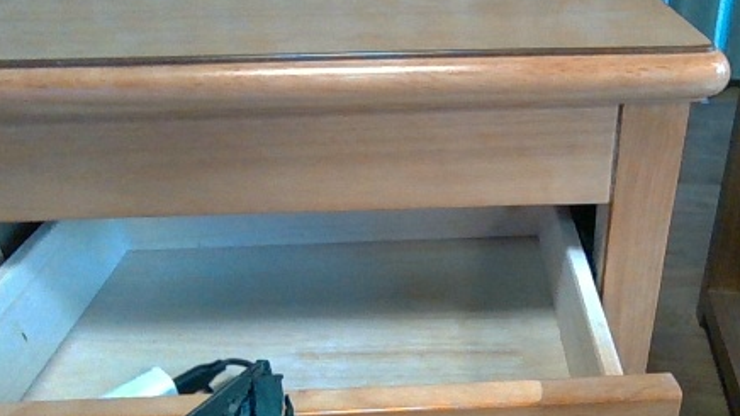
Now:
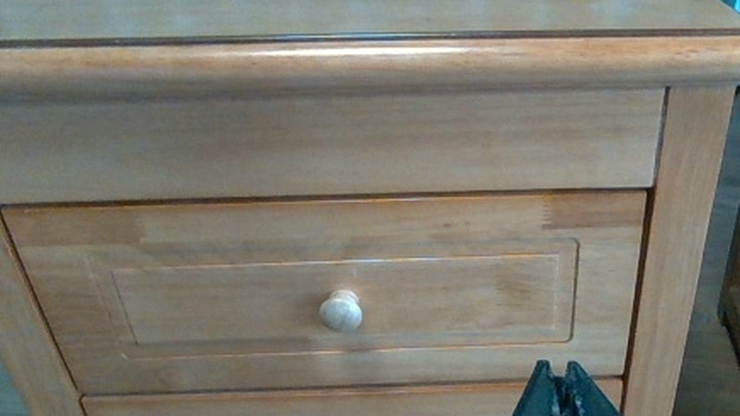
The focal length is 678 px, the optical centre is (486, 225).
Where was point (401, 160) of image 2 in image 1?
[354, 178]
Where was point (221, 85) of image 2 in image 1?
[167, 106]
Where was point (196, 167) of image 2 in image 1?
[147, 186]
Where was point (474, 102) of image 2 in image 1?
[425, 121]
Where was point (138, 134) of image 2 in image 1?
[87, 155]
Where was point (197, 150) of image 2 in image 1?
[148, 169]
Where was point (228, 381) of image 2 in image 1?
hidden
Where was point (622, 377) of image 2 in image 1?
hidden
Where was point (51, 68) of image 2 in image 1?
out of view
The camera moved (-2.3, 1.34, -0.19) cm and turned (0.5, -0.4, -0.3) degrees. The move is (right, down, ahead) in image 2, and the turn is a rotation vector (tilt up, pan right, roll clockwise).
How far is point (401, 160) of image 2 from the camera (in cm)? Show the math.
Match in image 1: (354, 178)
Lens distortion: small
Corrected for the turn = (354, 178) rotated by (-0.5, 0.4, 0.3) degrees = (359, 183)
Shift in x = 359 - 401 = -42 px
Pixels from centre = 359 - 486 = -127 px
Depth = (focal length * move right - pixels from centre * move ahead) / shift = (678 * (-2.3) - (-127) * (-0.19)) / (-42) = (-1559.4 - 24.13) / (-42) = -1583.53 / (-42) = 37.7 cm
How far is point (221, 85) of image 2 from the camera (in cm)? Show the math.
Match in image 1: (167, 106)
Lens distortion: small
Corrected for the turn = (167, 106) rotated by (-0.5, 0.4, 0.3) degrees = (174, 111)
Shift in x = 174 - 221 = -47 px
Pixels from centre = 174 - 486 = -312 px
Depth = (focal length * move right - pixels from centre * move ahead) / shift = (678 * (-2.3) - (-312) * (-0.19)) / (-47) = (-1559.4 - 59.28) / (-47) = -1618.68 / (-47) = 34.4 cm
